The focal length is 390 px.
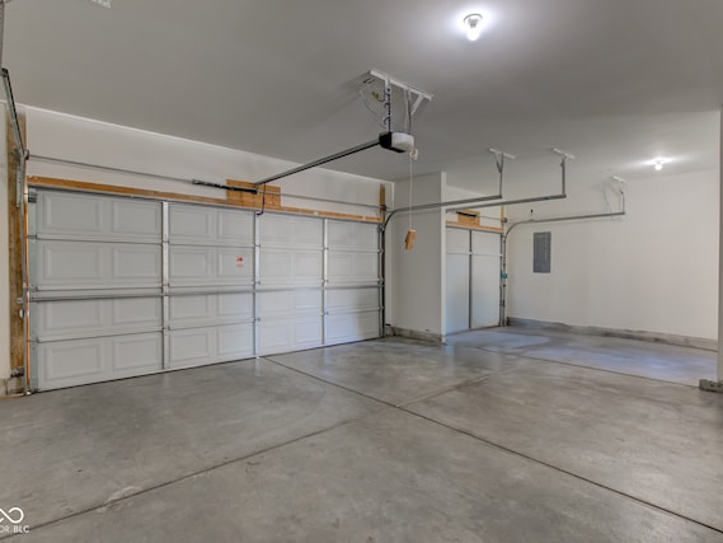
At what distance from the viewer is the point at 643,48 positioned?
281 cm

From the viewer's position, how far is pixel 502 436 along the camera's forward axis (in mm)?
3000

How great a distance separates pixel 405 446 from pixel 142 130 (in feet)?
15.3

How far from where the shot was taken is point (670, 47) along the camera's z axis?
9.14ft

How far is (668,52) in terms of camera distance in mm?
2858

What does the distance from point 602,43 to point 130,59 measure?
3.64 m

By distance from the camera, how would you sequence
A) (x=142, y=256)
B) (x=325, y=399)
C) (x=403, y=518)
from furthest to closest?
(x=142, y=256), (x=325, y=399), (x=403, y=518)

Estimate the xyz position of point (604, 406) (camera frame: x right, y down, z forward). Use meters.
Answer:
(2.35, 1.30, 3.64)

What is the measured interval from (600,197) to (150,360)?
8.38 meters

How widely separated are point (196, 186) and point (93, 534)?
4.16m

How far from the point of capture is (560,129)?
4.51 meters

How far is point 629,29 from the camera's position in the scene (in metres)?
2.59

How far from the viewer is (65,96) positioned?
3.87 m

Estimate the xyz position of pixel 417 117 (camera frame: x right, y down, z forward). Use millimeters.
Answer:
(625, -1704, 4263)

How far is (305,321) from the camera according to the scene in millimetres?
6372

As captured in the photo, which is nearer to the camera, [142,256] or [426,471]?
[426,471]

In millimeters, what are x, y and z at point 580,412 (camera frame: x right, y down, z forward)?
(2019, 1302, 3479)

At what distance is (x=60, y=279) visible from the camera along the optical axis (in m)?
4.34

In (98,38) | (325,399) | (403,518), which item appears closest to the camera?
(403,518)

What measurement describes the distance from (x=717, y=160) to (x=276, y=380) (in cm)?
723

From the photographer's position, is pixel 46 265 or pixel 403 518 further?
pixel 46 265

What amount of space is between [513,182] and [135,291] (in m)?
6.51

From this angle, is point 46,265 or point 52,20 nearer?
point 52,20
